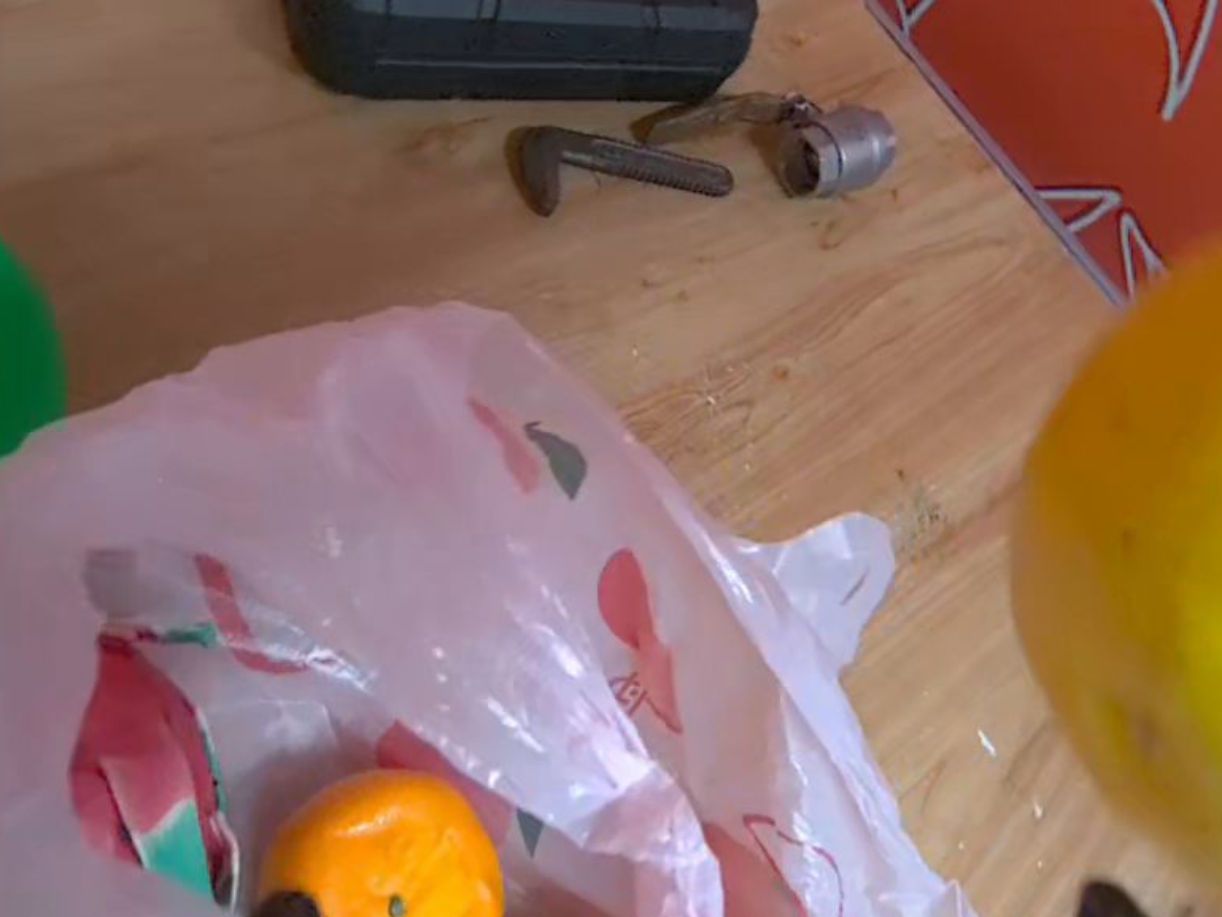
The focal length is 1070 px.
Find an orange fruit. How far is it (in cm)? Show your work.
Location: (385, 849)
Opposite edges: (273, 845), (502, 887)
Apparent size = √((502 - 273)² + (887 - 845)²) = 233 px
Physical size ≈ 7.0 cm
Depth = focal length · physical size / apparent size = 1070 · 7.0 / 233 = 32.1 cm
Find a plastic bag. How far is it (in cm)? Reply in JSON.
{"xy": [364, 523], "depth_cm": 18.6}
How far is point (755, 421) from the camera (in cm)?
53.1
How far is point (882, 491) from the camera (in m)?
0.54
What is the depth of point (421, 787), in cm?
34.2
